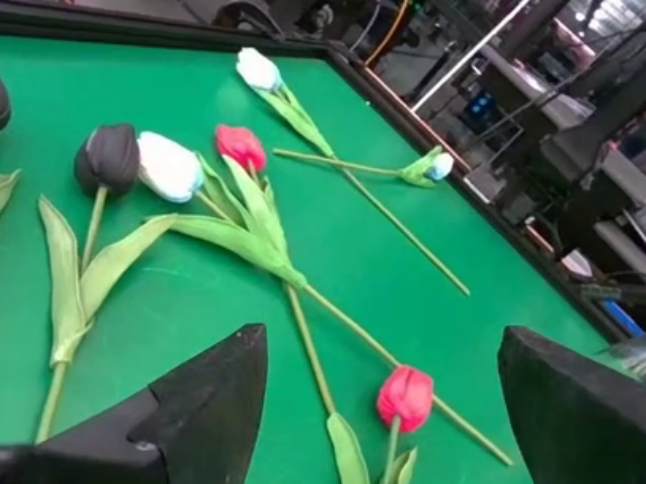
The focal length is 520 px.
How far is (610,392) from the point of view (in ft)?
0.240

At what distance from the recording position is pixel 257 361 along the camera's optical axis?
0.316 ft

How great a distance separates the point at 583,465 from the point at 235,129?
1.284 feet

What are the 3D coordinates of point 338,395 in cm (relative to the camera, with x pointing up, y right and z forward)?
(-9.3, 1.0, 30.6)

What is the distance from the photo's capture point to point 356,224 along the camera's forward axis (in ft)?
1.566

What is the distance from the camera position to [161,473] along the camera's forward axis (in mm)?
55

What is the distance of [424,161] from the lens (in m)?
0.678

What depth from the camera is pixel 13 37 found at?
348mm

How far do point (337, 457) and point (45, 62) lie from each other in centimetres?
31.9

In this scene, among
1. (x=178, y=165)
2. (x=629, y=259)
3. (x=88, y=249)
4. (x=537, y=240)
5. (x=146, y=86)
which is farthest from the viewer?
(x=629, y=259)

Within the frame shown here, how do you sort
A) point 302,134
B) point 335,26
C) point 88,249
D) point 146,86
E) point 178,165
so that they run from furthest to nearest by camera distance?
point 335,26
point 302,134
point 146,86
point 178,165
point 88,249

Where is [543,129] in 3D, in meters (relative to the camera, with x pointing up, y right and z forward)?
(0.219, 0.430, 1.005)

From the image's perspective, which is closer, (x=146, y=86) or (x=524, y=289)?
(x=146, y=86)

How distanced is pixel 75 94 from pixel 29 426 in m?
0.238

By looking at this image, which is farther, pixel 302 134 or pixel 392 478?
pixel 302 134

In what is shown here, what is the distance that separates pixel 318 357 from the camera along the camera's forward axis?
31.8cm

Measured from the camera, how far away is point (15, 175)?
10.16 inches

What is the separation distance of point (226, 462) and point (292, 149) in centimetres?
44.0

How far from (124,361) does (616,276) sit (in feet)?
3.129

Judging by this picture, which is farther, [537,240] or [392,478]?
[537,240]

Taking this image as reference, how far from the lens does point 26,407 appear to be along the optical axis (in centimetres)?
19.6

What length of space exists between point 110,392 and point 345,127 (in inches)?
18.84

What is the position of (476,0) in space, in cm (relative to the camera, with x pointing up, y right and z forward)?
(154.5, 98.7, 332.4)
